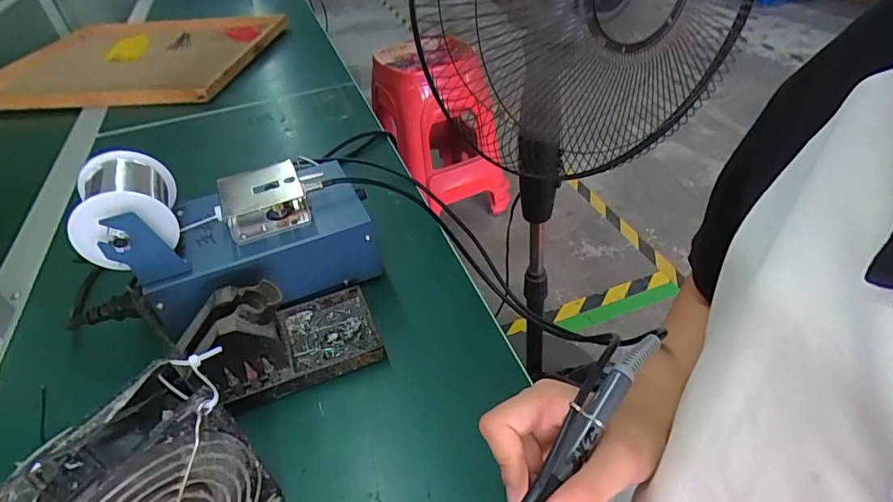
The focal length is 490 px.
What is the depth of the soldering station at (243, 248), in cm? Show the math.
Opposite edges: (69, 240), (382, 257)
Physical span: about 26.5 cm
Span in the image = sqrt((382 - 69)^2 + (257 - 240)^2) = 313 px
Depth = focal length * physical span / span in the image = 490 * 26.5 / 313 = 41.5 cm
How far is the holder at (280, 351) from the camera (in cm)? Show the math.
Opposite edges: (178, 352), (361, 290)
Physical span: about 14.7 cm
Span in the image = sqrt((361 - 178)^2 + (352 - 290)^2) = 193 px
Depth = focal length * physical span / span in the image = 490 * 14.7 / 193 = 37.3 cm
